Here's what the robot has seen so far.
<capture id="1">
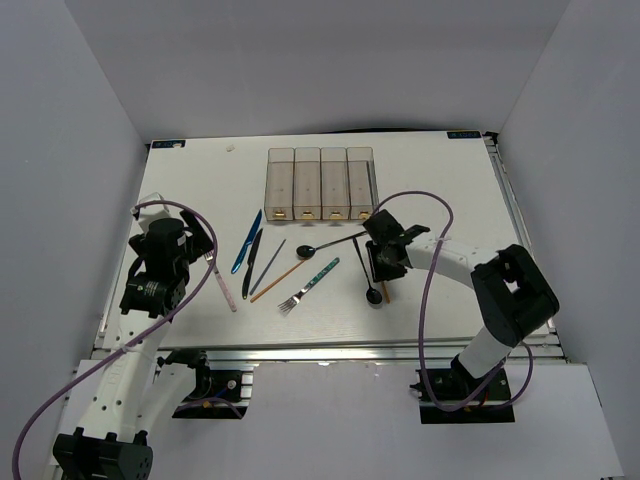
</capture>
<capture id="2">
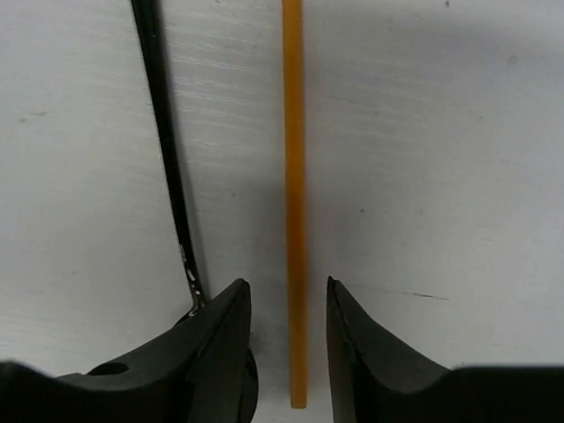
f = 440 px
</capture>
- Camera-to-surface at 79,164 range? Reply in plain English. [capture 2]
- In camera coordinates, the surface at 79,164 has a depth of 14.0 centimetres.
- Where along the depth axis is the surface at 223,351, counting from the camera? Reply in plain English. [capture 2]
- The surface at 223,351 has a depth from the camera of 10.0 centimetres.
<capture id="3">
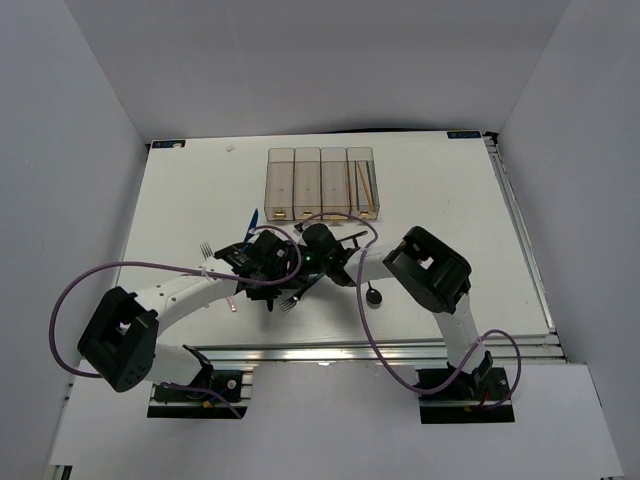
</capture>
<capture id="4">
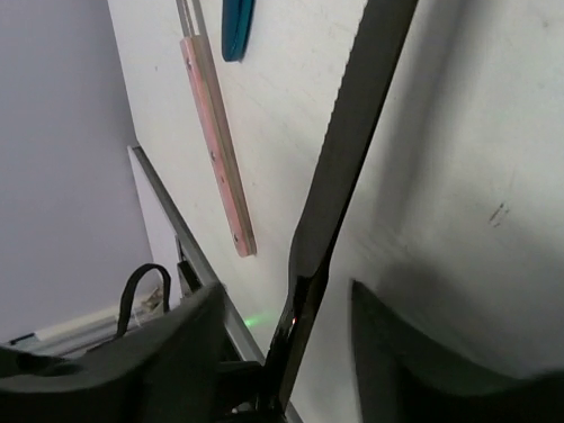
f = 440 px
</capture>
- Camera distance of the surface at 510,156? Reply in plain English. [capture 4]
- Seen from the camera, the surface at 510,156 lies at a depth of 8.6 centimetres.
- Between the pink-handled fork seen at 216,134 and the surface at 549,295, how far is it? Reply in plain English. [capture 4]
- Taking depth into account, the surface at 549,295 and the pink-handled fork seen at 216,134 are 17.8 centimetres apart.
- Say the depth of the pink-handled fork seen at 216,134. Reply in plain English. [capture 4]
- The pink-handled fork seen at 216,134 sits 23.0 centimetres from the camera.
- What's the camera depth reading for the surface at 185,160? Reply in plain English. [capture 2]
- The surface at 185,160 has a depth from the camera of 13.7 centimetres.
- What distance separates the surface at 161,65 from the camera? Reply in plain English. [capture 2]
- The distance between the lens and the surface at 161,65 is 12.4 centimetres.
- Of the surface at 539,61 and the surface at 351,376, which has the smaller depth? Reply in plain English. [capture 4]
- Of the surface at 351,376 and the surface at 539,61, the one nearer the lens is the surface at 539,61.
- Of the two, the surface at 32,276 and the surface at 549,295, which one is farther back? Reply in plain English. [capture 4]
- Of the surface at 32,276 and the surface at 549,295, the one with the larger depth is the surface at 32,276.
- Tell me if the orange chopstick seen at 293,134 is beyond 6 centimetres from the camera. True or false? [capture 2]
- true
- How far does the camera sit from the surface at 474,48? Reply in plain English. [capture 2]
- The distance between the lens and the surface at 474,48 is 11.8 centimetres.
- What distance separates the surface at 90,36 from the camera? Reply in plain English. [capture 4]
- Measured from the camera, the surface at 90,36 is 49.5 centimetres away.
